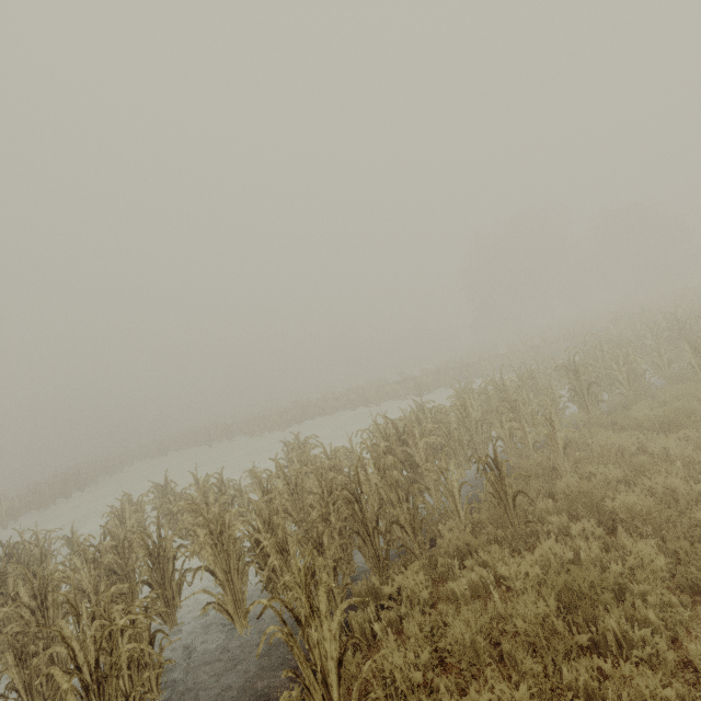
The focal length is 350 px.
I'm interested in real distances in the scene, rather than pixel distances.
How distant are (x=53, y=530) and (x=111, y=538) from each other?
460 centimetres

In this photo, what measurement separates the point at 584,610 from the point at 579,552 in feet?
3.76

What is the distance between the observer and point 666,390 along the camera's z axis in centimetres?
868

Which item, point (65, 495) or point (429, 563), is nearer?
point (429, 563)

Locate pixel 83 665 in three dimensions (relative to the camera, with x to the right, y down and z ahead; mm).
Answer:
(-3115, 3678, 4094)

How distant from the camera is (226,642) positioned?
5250 mm

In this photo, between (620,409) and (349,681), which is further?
(620,409)

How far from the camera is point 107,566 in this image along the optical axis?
6645mm

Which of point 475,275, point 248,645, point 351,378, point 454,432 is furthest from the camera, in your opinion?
point 351,378

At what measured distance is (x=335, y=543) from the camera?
498 centimetres

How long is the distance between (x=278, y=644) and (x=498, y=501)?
3.72 m

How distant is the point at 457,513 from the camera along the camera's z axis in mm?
6137

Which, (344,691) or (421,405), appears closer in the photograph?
(344,691)

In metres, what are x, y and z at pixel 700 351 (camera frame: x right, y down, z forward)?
(8.74, 0.01, 8.75)

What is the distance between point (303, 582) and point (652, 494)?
5390mm

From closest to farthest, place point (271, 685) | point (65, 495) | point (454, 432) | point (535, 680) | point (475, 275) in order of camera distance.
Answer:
point (535, 680) → point (271, 685) → point (454, 432) → point (65, 495) → point (475, 275)

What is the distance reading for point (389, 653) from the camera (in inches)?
143

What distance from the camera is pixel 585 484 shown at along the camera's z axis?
5.04 m
